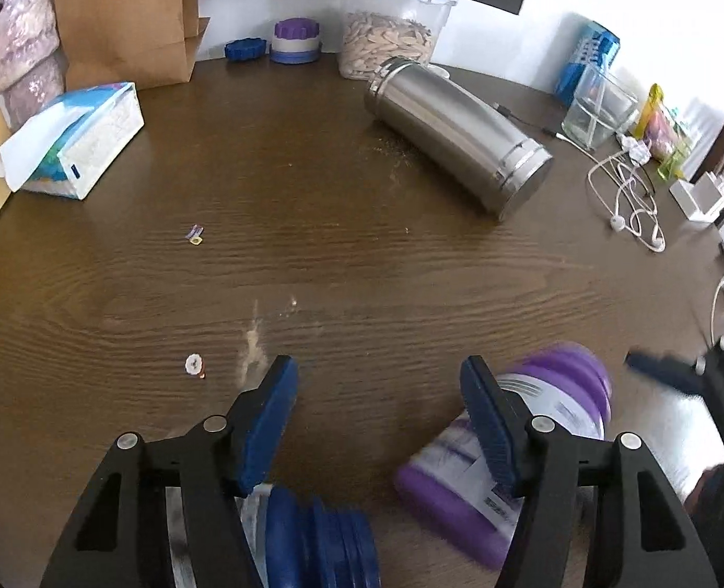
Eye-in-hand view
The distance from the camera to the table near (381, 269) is 185 mm.
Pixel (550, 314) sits 187 mm from the camera.
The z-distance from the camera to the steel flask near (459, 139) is 190 mm.
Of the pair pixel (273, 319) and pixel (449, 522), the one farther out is pixel (273, 319).
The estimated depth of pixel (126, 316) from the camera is 148 mm.
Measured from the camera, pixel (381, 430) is 144 mm away.
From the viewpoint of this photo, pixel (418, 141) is 220 mm away.
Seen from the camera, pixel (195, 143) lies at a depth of 217 mm.
